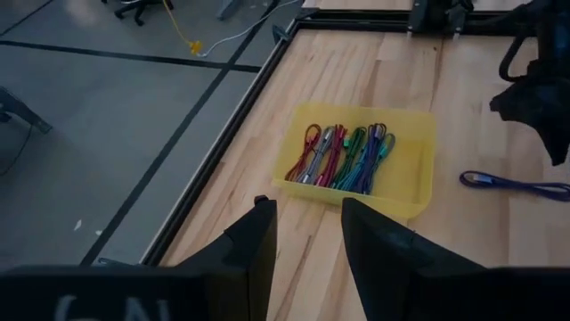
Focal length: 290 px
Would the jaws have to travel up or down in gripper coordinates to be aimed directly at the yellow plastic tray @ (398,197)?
Go down.
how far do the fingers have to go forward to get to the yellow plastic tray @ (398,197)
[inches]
Roughly 14.0 inches.
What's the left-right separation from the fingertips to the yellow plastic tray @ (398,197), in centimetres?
From here, 18.2 centimetres right.
